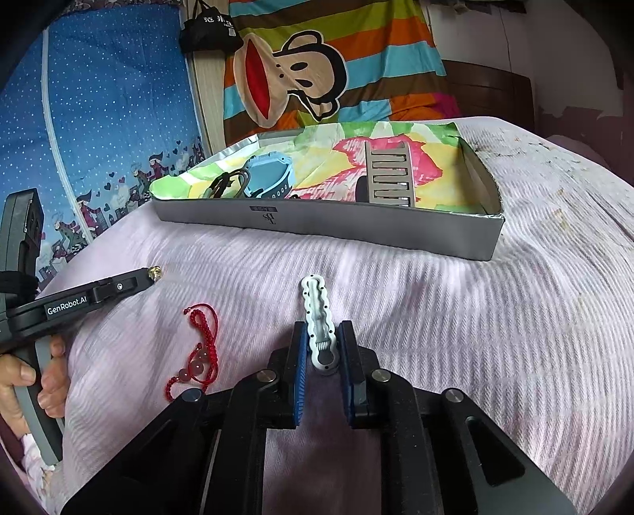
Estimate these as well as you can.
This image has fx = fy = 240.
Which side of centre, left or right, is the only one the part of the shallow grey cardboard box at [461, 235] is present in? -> right
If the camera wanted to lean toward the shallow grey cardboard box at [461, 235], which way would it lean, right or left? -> right
